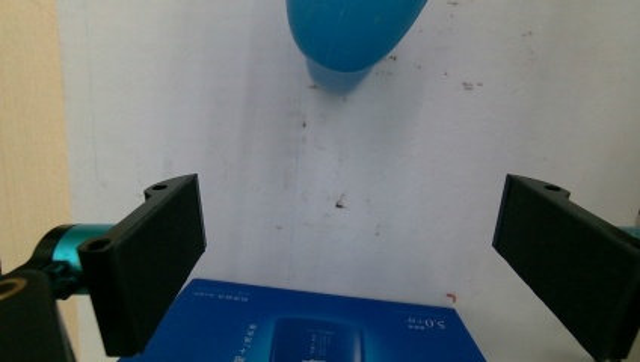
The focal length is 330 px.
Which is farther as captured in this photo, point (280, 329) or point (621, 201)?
point (621, 201)

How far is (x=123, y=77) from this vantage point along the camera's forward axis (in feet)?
0.899

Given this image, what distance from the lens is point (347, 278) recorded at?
0.973ft

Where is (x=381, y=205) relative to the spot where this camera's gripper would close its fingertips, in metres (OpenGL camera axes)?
(0.044, -0.016, -0.172)

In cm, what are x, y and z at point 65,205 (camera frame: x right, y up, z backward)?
(-23.3, -2.4, -29.8)

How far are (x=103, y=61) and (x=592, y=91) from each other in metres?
0.403

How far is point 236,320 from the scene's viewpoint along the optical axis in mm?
248

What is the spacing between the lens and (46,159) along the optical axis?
0.293 metres

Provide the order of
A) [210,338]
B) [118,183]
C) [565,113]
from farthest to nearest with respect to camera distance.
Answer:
[118,183] > [565,113] > [210,338]

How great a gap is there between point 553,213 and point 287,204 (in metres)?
0.228

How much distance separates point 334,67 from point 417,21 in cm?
16.8

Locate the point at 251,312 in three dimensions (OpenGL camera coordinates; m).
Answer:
(-0.054, -0.106, -0.260)

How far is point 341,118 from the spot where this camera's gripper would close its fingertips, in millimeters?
170

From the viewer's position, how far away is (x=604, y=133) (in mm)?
267

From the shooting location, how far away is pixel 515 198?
89 mm

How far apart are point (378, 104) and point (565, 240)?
21.2 cm

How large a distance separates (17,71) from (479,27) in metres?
0.389

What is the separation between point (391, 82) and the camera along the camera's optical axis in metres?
0.266

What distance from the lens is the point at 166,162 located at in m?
0.285

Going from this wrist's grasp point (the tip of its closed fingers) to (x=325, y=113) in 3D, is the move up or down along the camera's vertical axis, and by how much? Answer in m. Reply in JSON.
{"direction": "up", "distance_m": 0.062}

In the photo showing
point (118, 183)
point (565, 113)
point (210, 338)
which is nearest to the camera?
point (210, 338)

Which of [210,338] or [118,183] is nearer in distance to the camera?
[210,338]

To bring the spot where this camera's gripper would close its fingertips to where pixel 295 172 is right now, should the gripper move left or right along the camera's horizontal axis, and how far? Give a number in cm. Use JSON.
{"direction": "left", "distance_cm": 3.1}

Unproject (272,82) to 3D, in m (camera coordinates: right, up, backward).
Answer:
(-0.038, 0.081, -0.269)

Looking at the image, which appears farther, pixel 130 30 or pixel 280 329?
pixel 130 30

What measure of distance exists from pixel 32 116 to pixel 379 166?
1.012 feet

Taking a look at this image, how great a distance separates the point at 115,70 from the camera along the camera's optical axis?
0.896 ft
